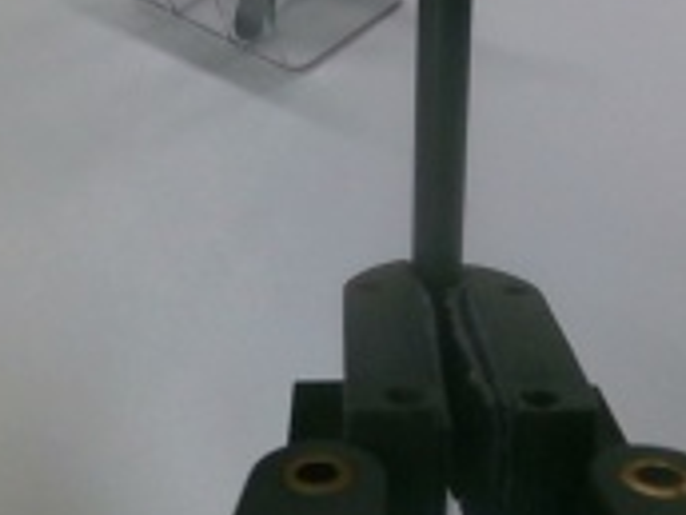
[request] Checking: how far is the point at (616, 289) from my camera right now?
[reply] 223 millimeters
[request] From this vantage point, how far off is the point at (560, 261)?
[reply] 234 millimeters
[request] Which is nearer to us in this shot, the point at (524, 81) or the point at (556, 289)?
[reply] the point at (556, 289)
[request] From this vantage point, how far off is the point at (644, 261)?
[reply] 227 millimeters
